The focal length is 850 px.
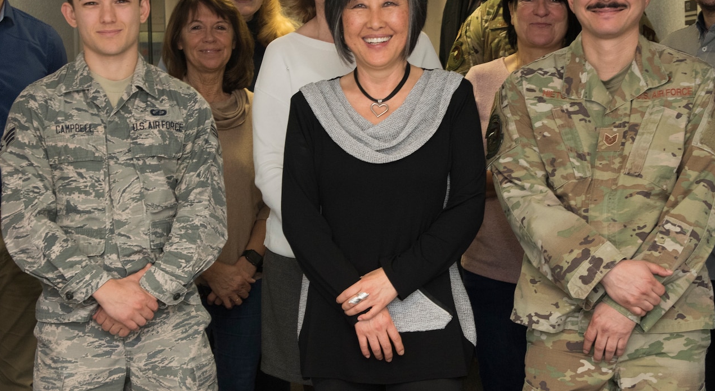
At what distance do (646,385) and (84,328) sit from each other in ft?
4.43

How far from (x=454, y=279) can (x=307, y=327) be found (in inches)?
14.6

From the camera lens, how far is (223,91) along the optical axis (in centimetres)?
299

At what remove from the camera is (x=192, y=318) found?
7.32 ft

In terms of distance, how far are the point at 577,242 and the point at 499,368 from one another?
755 mm

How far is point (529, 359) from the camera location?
2147 mm

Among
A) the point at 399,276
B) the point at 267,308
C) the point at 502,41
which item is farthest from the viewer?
the point at 502,41

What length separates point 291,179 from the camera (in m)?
2.03

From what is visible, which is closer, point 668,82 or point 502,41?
point 668,82

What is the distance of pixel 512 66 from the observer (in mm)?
2811

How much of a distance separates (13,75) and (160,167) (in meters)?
1.32

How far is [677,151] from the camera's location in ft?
6.73

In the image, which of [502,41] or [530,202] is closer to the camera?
[530,202]

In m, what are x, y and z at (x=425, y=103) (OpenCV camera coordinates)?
(0.16, -0.22, 2.03)

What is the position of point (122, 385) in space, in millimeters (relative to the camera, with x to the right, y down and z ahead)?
(-587, 473, 2150)

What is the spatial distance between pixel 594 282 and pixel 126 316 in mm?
1103

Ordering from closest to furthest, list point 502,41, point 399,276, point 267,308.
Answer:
point 399,276
point 267,308
point 502,41

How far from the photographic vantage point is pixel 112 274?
2116mm

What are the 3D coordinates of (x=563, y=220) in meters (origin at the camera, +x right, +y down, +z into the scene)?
(0.49, 0.06, 2.03)

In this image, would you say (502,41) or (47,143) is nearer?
(47,143)

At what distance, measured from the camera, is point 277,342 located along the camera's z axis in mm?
2384

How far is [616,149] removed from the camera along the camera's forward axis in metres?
2.09

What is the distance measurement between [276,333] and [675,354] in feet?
3.40
